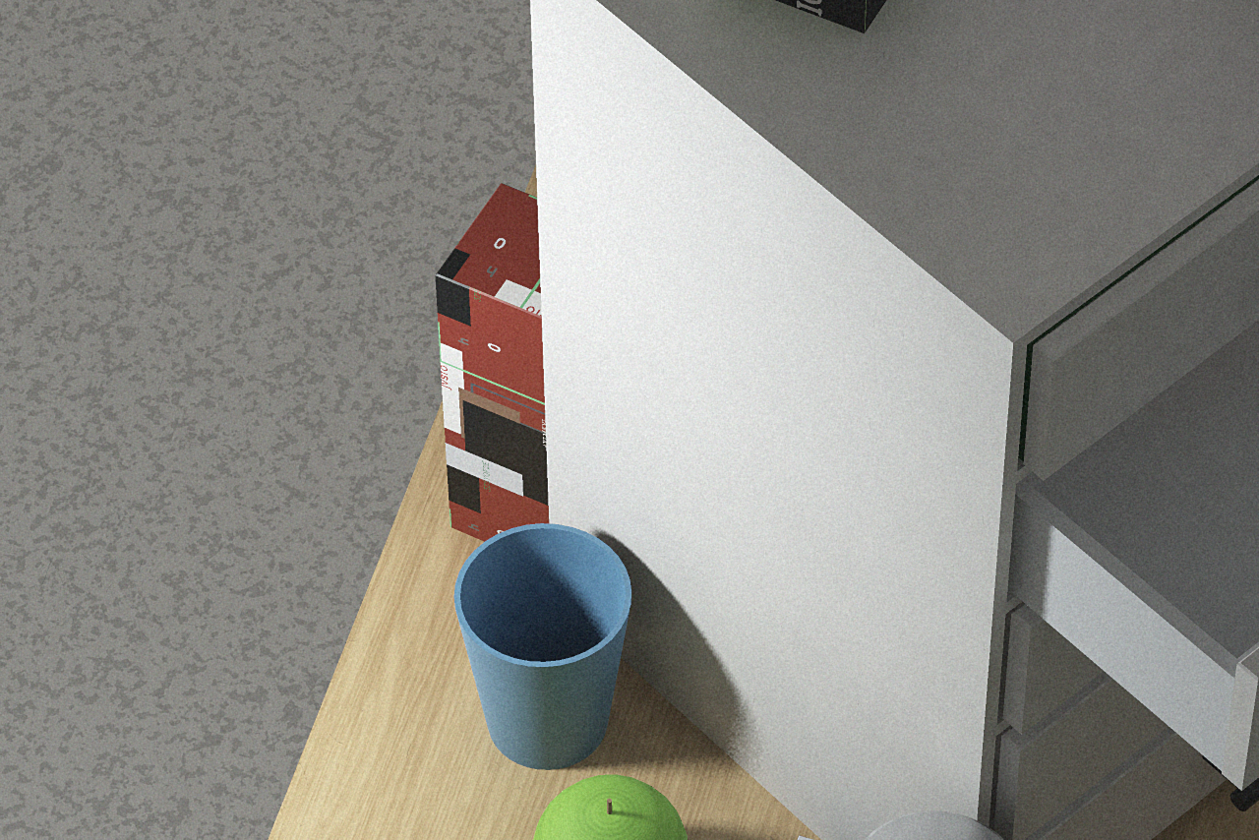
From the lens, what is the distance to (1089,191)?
2.196 m

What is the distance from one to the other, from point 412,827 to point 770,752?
180 millimetres

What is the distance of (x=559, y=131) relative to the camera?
2363 millimetres

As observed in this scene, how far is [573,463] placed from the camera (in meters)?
2.552

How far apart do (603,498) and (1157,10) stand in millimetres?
432

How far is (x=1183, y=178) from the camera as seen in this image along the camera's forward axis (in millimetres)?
2200

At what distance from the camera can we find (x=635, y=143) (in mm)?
2311

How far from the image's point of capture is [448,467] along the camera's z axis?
2649 millimetres

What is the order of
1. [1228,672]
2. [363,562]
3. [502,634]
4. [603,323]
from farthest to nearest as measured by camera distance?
[363,562], [502,634], [603,323], [1228,672]

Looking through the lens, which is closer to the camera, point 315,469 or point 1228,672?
point 1228,672

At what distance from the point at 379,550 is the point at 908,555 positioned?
1.456 m

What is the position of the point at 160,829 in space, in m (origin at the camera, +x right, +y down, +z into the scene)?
(-0.321, 0.281, 3.605)

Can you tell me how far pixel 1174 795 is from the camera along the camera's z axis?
2542mm

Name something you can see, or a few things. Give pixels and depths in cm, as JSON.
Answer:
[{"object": "cup", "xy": [544, 639], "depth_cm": 261.3}]

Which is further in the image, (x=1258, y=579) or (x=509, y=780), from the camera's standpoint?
(x=509, y=780)

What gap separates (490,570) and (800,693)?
17.3 centimetres

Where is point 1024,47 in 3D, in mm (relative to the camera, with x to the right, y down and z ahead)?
(169, -159, 2246)

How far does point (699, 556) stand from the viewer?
8.196 ft
